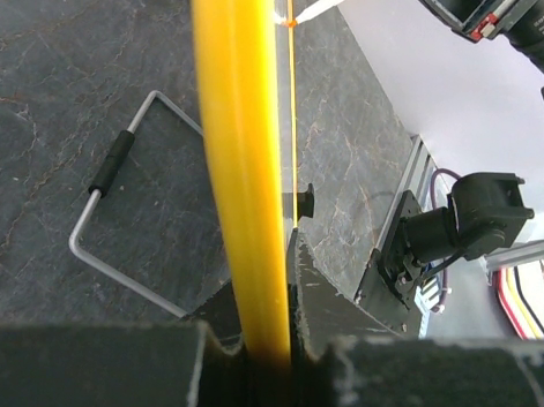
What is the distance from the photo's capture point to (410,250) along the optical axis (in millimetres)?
569

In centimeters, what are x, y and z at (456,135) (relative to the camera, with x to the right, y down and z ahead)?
(33.2, -12.2, 79.8)

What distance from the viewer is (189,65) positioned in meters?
0.38

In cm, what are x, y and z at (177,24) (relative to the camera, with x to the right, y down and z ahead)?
(-8.1, -15.3, 38.2)

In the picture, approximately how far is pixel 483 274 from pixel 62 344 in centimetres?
92.1

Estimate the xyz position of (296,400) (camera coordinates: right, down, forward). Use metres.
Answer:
(0.004, 0.032, 0.074)

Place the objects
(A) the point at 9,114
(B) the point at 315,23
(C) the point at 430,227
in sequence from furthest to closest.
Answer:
(B) the point at 315,23 > (C) the point at 430,227 > (A) the point at 9,114

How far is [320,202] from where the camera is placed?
1.542 feet

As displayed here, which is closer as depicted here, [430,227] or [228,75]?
[228,75]

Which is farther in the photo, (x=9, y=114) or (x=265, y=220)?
(x=9, y=114)

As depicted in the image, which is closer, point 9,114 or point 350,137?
point 9,114

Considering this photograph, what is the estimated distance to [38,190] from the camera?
24.3 centimetres

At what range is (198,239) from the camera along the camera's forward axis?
31.8 centimetres

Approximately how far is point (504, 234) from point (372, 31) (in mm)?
427

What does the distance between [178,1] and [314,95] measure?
0.688 feet

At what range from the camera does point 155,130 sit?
1.052 ft

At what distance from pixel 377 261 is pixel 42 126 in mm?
384

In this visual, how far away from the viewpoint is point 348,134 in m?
0.58

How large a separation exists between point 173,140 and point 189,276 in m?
0.10

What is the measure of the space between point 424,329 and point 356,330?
521 millimetres

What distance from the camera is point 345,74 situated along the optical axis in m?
0.66

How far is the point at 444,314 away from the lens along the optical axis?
625mm

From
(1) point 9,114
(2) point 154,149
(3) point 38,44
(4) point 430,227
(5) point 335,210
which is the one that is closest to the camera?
(1) point 9,114
